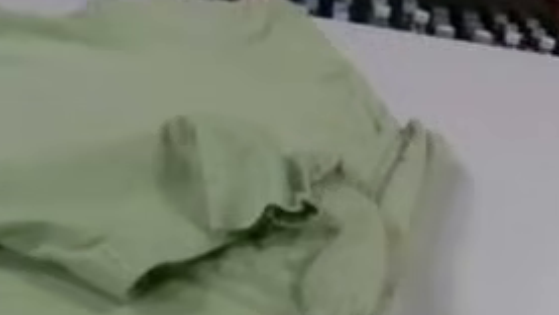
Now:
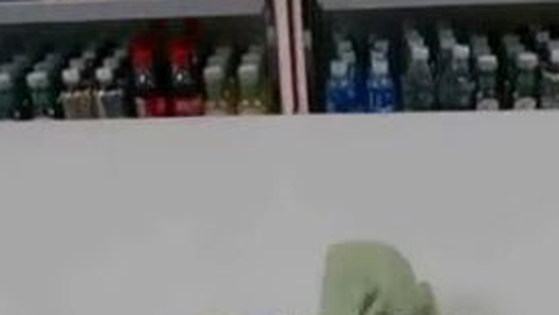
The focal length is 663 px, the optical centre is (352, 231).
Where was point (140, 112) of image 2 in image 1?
hidden
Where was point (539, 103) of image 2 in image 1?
hidden
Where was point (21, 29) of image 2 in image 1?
out of view
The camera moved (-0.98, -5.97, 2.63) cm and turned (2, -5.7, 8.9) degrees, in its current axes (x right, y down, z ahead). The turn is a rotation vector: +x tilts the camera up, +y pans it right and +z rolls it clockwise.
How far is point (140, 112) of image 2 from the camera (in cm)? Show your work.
Match in image 1: hidden, so can't triangulate
Depth by eye: about 134.6 cm
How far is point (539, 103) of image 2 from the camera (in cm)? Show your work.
Match in image 1: hidden, so can't triangulate
Depth by eye: about 134.1 cm
